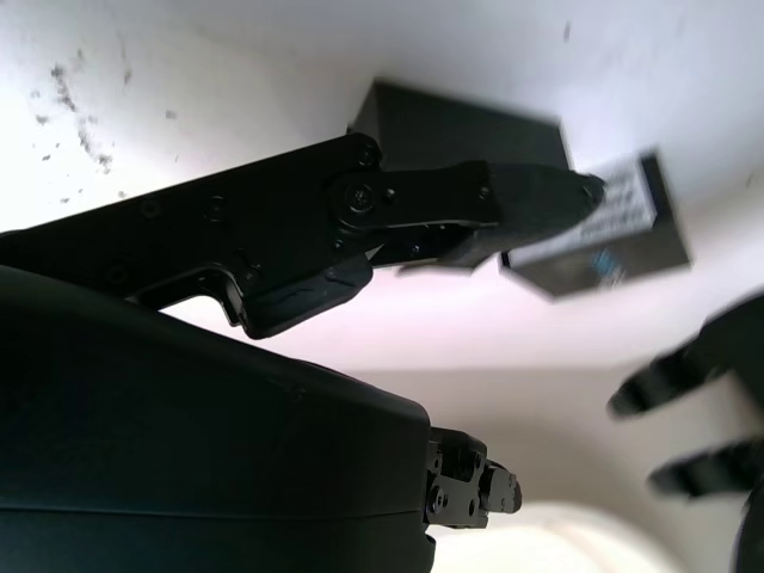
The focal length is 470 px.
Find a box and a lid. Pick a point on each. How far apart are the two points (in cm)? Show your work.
Box: at (458, 125), depth ≈ 18.2 cm
Lid: at (608, 240), depth ≈ 24.1 cm
Offset across the image ≈ 9.4 cm
Depth offset = 24.1 - 18.2 = 5.9 cm
Distance = sqrt(offset across the image^2 + depth offset^2) = sqrt(9.4^2 + 5.9^2) = 11.1 cm
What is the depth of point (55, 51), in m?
0.155
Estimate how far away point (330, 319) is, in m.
0.475
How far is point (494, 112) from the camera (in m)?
0.194
